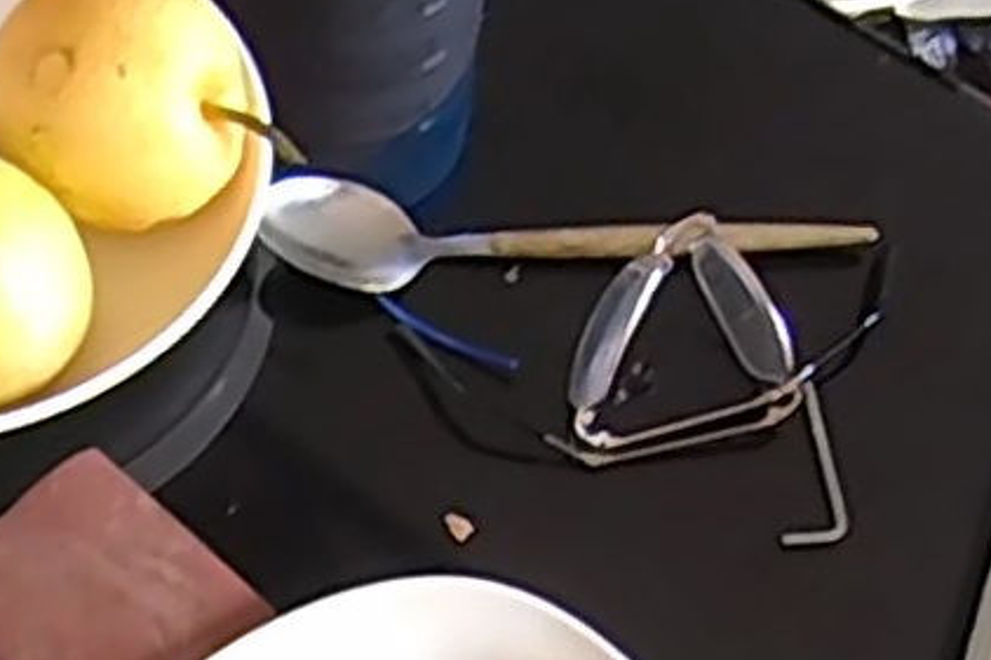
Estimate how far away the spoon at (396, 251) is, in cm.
46.9
